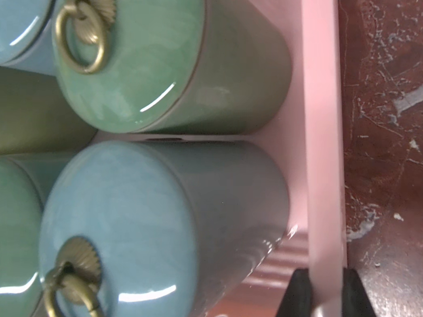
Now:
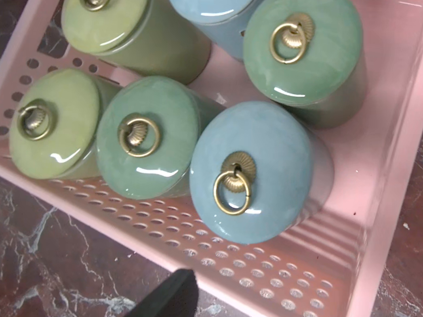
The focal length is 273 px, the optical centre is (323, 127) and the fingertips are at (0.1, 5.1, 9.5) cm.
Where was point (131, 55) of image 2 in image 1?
out of view
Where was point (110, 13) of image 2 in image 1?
out of view
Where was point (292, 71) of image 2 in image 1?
[111, 79]
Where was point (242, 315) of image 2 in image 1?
out of view
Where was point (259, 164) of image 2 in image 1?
[103, 248]
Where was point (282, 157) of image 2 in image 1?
[135, 224]
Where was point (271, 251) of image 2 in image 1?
[238, 313]
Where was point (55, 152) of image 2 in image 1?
out of view
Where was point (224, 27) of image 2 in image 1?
[45, 51]
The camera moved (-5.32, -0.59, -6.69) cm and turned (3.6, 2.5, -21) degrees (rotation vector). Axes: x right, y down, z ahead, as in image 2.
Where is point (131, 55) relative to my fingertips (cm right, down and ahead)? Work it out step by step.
Match in image 1: out of view, so can't triangulate
Depth ≈ 22.0 cm
Right of the camera ≈ -15.5 cm
Down from the camera ≈ -5.4 cm
From the fingertips = (right, down, depth) − fingertips = (-15.5, -5.4, 22.0) − (0.1, 5.1, 9.5) = (-15.6, -10.5, 12.5) cm
Between the fingers? no
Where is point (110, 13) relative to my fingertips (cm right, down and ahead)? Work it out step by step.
Match in image 1: out of view, so can't triangulate
Depth ≈ 20.0 cm
Right of the camera ≈ -15.7 cm
Down from the camera ≈ -7.8 cm
From the fingertips = (right, down, depth) − fingertips = (-15.7, -7.8, 20.0) − (0.1, 5.1, 9.5) = (-15.8, -12.9, 10.5) cm
Between the fingers? no
